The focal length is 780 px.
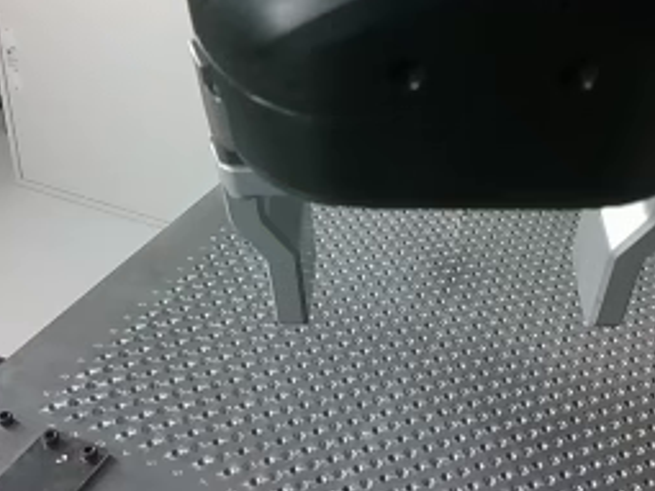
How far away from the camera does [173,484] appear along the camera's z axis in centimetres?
52.9

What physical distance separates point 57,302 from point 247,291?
1179 millimetres

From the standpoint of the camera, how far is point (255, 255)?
2.492 ft

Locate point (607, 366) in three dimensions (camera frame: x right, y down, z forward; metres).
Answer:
(0.244, 0.105, 0.663)

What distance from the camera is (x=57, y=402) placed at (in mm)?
583

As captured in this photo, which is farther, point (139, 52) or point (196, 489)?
point (139, 52)

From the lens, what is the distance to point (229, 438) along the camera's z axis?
0.566 meters

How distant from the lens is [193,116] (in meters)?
1.790

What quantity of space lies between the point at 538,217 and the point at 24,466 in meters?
0.582

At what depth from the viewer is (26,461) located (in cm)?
53.1

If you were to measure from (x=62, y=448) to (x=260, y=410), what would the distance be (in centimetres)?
13.7

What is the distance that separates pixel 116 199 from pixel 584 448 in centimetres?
163.7

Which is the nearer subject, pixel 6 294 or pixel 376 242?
pixel 376 242

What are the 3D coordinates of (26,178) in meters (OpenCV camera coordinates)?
(-0.772, -0.172, 2.100)

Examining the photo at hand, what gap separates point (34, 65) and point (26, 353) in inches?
56.18

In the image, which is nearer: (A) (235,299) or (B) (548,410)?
(B) (548,410)

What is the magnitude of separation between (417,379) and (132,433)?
223 mm

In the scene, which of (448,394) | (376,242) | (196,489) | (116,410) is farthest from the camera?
(376,242)

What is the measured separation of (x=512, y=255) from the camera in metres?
0.798

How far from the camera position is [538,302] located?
0.735m

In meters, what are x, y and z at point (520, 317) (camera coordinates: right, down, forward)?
(0.179, 0.067, 0.712)

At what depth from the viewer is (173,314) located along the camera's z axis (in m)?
0.676

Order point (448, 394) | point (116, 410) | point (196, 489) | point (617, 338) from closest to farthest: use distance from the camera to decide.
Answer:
point (196, 489)
point (116, 410)
point (448, 394)
point (617, 338)
